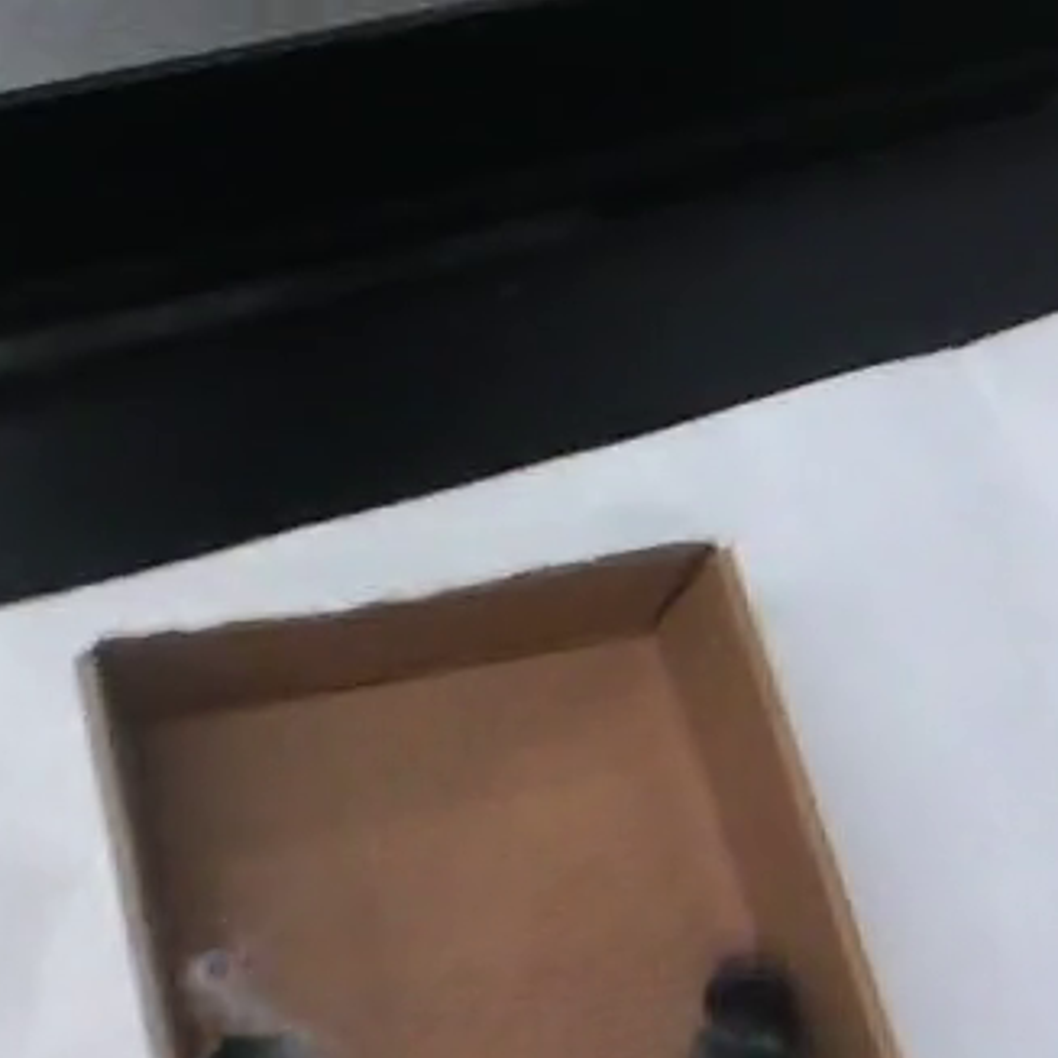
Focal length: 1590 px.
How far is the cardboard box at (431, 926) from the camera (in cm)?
35.9
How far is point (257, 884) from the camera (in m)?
0.38
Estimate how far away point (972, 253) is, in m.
0.47
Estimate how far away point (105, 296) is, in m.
0.43
